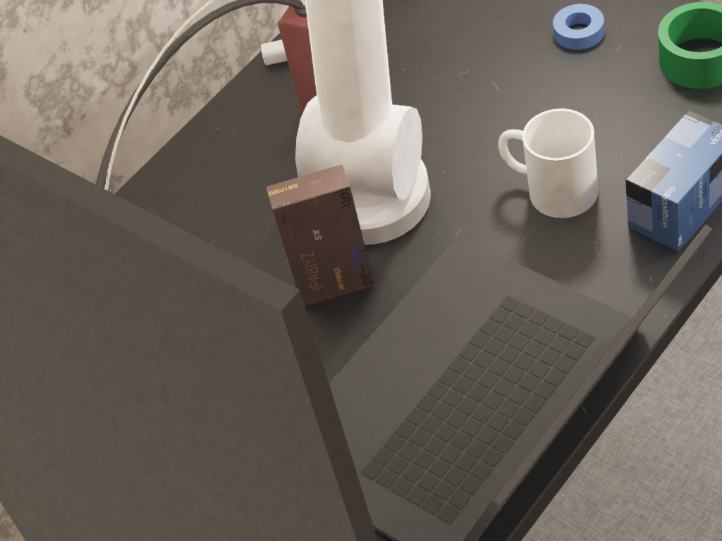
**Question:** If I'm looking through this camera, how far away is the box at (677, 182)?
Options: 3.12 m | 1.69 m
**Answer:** 1.69 m

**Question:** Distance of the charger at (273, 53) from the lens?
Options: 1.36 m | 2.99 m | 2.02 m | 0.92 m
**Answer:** 2.02 m

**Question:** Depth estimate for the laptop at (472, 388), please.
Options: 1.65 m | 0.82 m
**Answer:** 1.65 m

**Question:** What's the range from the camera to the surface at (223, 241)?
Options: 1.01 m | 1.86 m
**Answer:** 1.86 m

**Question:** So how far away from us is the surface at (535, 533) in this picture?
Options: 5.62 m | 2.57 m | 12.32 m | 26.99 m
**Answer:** 2.57 m

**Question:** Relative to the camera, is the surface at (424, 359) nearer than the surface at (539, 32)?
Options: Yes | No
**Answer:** Yes

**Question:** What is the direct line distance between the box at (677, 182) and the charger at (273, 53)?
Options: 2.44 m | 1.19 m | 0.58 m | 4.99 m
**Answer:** 0.58 m

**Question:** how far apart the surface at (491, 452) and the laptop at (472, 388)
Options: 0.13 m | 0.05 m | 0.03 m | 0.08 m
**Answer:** 0.08 m

